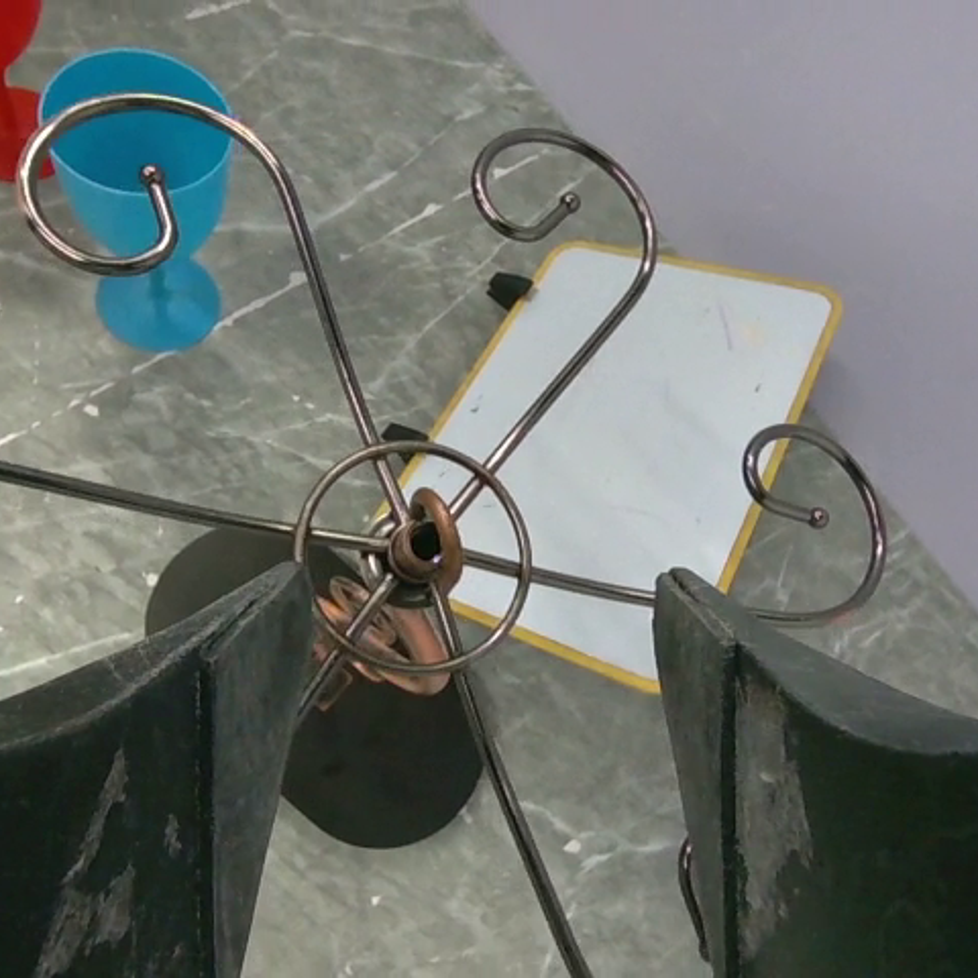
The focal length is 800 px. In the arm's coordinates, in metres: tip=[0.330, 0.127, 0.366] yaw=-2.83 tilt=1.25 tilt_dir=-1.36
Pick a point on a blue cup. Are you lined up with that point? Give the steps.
Blue cup: pixel (161, 310)
Where the gripper would land if lowered straight down: (441, 616)
Error right in the image ≈ -0.121 m
Error up in the image ≈ 0.240 m
Image right, in the arm's axes = (cos(yaw), sin(yaw)) = (cos(-2.83), sin(-2.83)) = (-0.952, -0.307)
Image up, in the arm's axes = (-sin(yaw), cos(yaw)) = (0.307, -0.952)
Move = error right · image right + error up · image up = -0.121 · (-0.952, -0.307) + 0.240 · (0.307, -0.952) = (0.189, -0.191) m
Target = tip + move = (0.330, 0.127) + (0.189, -0.191) = (0.519, -0.064) m
Distance to move = √(0.189² + (-0.191)²) = 0.269 m
Lined up (within 0.02 m)? 0.269 ≥ 0.02, so no
